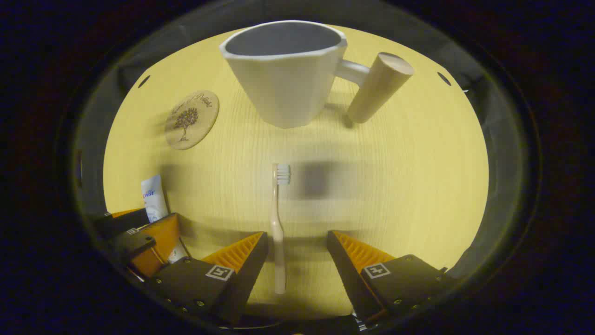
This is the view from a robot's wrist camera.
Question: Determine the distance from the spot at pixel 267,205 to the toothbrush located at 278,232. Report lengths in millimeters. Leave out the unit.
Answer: 34

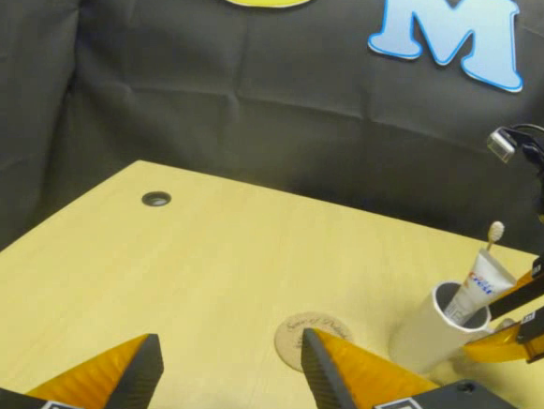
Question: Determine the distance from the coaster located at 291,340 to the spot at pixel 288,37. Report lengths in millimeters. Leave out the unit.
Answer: 706

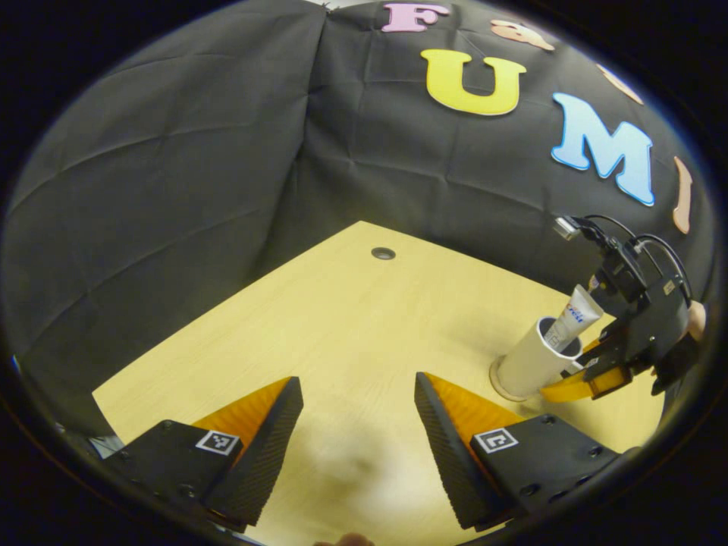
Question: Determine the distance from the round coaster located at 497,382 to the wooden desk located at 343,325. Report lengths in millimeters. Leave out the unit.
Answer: 266

